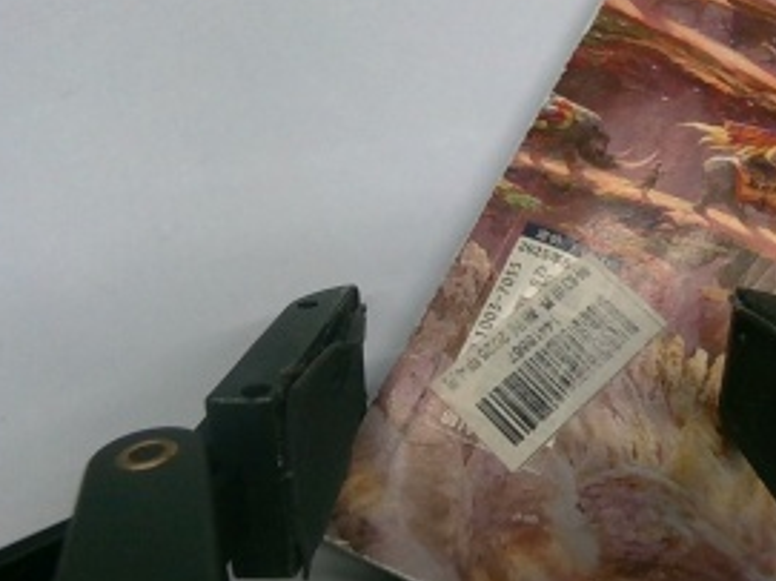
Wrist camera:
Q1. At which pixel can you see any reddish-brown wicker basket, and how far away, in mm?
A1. I can't tell, because I don't see any reddish-brown wicker basket.

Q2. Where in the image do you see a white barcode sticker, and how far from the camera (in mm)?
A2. 551,356, 109 mm

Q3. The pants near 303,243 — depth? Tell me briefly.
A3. I don't see the pants anywhere in the frame.

